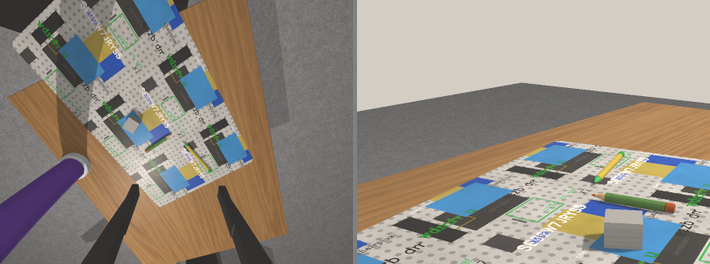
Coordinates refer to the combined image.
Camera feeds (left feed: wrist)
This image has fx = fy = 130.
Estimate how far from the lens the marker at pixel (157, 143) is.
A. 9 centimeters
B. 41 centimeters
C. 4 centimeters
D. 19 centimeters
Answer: B.
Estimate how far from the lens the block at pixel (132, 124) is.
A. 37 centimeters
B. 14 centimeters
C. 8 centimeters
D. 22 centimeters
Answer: A.
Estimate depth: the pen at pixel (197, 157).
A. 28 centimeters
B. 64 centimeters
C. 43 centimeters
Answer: C.
